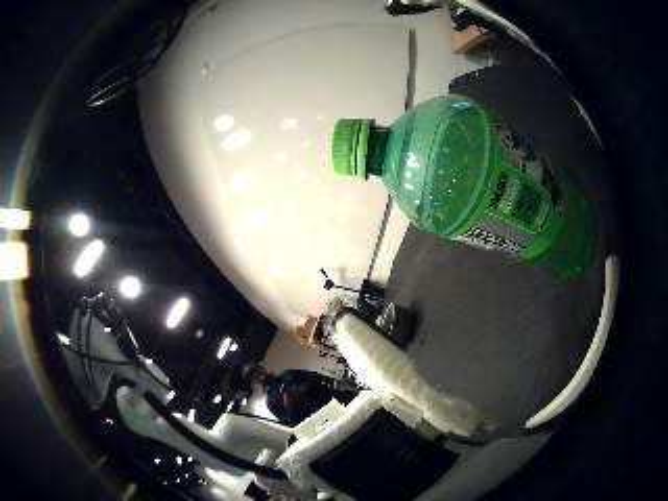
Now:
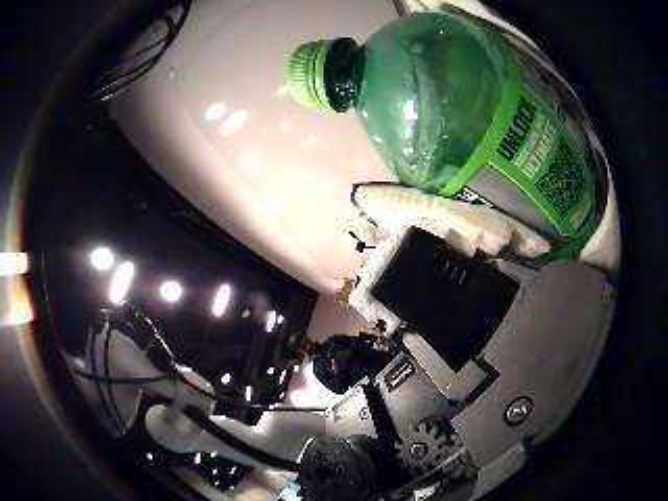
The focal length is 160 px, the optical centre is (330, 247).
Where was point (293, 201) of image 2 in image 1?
[272, 229]
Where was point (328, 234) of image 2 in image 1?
[298, 270]
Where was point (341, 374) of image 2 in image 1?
[294, 407]
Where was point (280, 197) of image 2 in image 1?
[261, 223]
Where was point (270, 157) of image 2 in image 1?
[261, 184]
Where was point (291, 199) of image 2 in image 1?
[270, 227]
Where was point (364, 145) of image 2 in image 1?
[349, 194]
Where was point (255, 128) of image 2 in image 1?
[256, 154]
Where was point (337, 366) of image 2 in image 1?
[289, 400]
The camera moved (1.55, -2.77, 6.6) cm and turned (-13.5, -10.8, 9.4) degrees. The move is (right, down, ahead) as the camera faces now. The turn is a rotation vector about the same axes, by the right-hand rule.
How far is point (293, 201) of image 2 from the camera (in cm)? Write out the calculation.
Same point in image 1: (272, 229)
Lens distortion: small
Corrected for the turn = (272, 229) rotated by (13.5, 10.8, -9.4) degrees = (297, 199)
Shift in x = 297 − 293 = 4 px, too small to triangulate
Estimated depth ≈ 134.6 cm
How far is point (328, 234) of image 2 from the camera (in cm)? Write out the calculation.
Same point in image 1: (298, 270)
Lens distortion: small
Corrected for the turn = (298, 270) rotated by (13.5, 10.8, -9.4) degrees = (330, 234)
Shift in x = 330 − 328 = 2 px, too small to triangulate
Estimated depth ≈ 167.2 cm
